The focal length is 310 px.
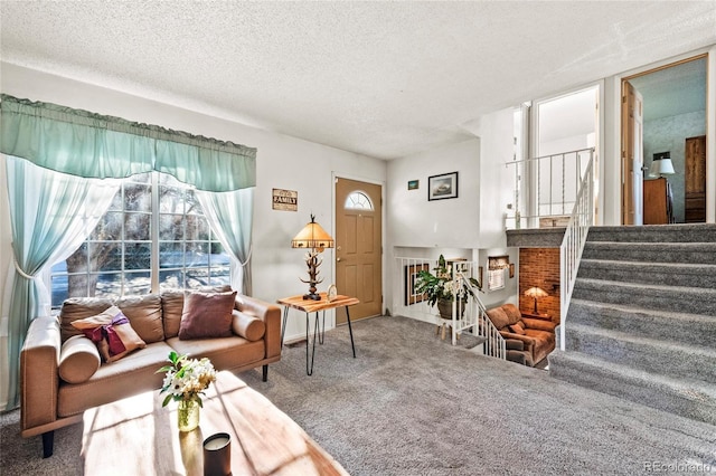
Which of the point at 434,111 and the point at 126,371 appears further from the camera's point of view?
the point at 434,111

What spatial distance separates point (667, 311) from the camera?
2707 mm

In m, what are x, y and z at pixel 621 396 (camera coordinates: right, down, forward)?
(2.03, 1.22, 2.40)

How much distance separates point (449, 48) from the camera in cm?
215

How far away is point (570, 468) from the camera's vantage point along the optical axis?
167 centimetres

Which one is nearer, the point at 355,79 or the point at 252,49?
the point at 252,49

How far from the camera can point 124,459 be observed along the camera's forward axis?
1.25m

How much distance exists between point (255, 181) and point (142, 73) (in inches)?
54.2

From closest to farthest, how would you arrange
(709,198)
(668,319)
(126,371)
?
1. (126,371)
2. (668,319)
3. (709,198)

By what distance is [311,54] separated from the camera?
2.21m

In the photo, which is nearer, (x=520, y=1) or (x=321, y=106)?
(x=520, y=1)

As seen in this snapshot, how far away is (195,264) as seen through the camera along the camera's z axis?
3.24 meters

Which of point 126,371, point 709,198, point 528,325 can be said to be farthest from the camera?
point 528,325

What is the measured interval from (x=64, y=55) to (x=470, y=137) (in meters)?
4.03

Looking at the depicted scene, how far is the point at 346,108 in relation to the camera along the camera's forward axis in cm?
314

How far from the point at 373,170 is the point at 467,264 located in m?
2.04

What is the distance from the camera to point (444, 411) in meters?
2.22

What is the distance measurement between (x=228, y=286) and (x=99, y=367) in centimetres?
123

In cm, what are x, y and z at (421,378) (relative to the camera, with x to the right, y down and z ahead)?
(56, 124, 274)

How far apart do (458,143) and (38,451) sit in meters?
4.82

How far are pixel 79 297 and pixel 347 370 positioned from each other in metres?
2.33

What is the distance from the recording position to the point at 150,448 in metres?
1.32

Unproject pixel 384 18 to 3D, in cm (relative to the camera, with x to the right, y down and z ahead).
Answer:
(16, -131, 186)
